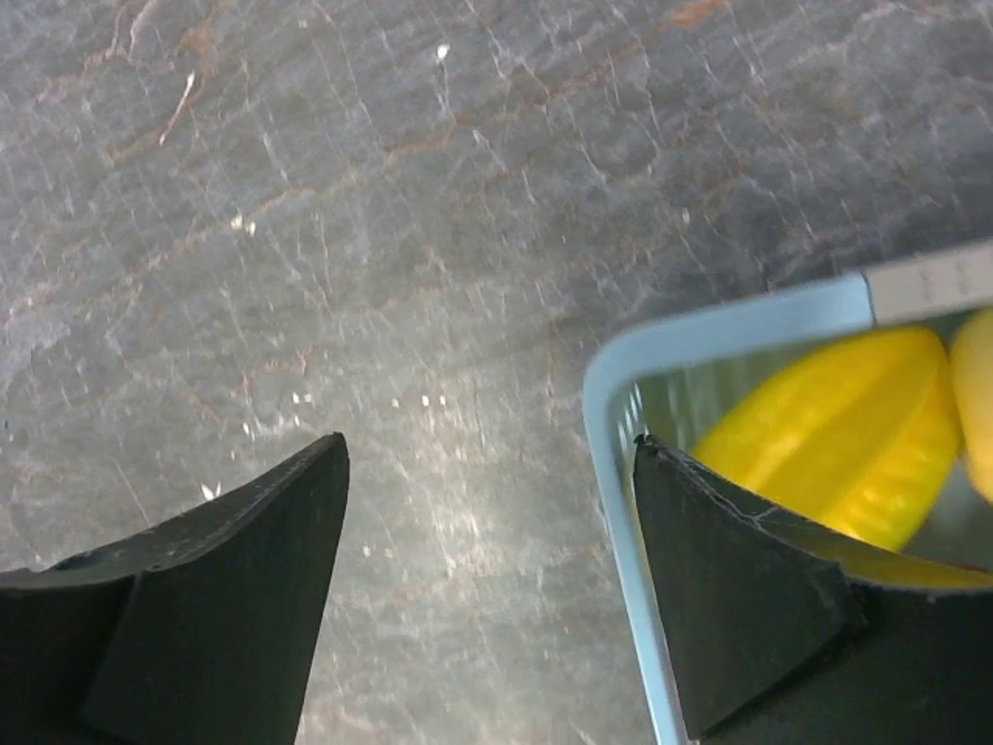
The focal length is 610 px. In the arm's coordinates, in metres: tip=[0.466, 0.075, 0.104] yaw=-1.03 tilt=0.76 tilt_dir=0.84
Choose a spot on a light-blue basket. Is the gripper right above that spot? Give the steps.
Light-blue basket: pixel (933, 286)
Going straight down, the gripper lands at: (550, 381)
Error right in the image ~ 0.094 m
Error up in the image ~ 0.039 m
Image right, in the arm's axes = (cos(yaw), sin(yaw)) = (cos(-1.03), sin(-1.03)) = (0.515, -0.857)
Image up, in the arm's axes = (-sin(yaw), cos(yaw)) = (0.857, 0.515)
Move = error right * image right + error up * image up = 0.094 * (0.515, -0.857) + 0.039 * (0.857, 0.515) = (0.082, -0.060) m
New position = tip + move = (0.466, 0.075) + (0.082, -0.060) = (0.548, 0.015) m
Length of the move = sqrt(0.082**2 + (-0.060)**2) = 0.102 m
Lined up (within 0.02 m)? 0.102 >= 0.02, so no
